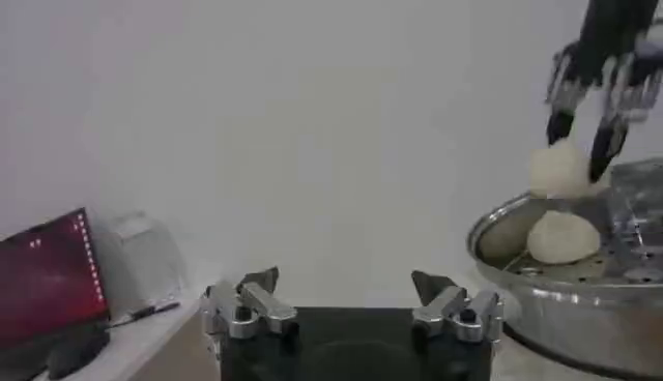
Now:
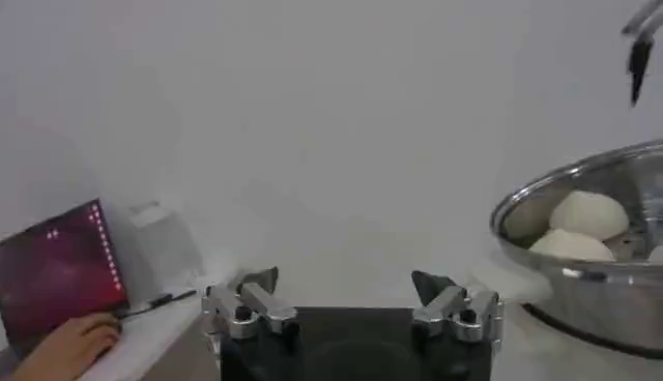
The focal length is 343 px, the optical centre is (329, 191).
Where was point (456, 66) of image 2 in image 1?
[441, 86]
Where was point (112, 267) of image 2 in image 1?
[95, 277]
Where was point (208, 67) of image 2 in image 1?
[199, 80]
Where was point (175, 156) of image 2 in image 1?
[163, 167]
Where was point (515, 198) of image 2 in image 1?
[492, 217]
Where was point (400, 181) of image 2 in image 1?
[386, 197]
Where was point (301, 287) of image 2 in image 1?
[287, 300]
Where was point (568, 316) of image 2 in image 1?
[538, 335]
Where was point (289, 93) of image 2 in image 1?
[278, 108]
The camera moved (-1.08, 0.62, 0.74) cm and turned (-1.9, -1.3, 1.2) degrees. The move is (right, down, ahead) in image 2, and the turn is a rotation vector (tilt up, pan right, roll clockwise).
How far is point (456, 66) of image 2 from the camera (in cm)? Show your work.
In image 1: (441, 86)
Lens distortion: small
With the camera's turn undone = (441, 86) rotated by (1.9, 1.3, -1.2) degrees = (449, 70)
Parallax in x = 449 - 456 = -7 px, too small to triangulate
Depth by eye ~ 61.4 cm
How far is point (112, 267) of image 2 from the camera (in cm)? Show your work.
In image 1: (95, 277)
Lens distortion: small
With the camera's turn undone = (95, 277) rotated by (1.9, 1.3, -1.2) degrees = (110, 268)
Parallax in x = 110 - 112 = -2 px, too small to triangulate
Depth by eye ~ 78.2 cm
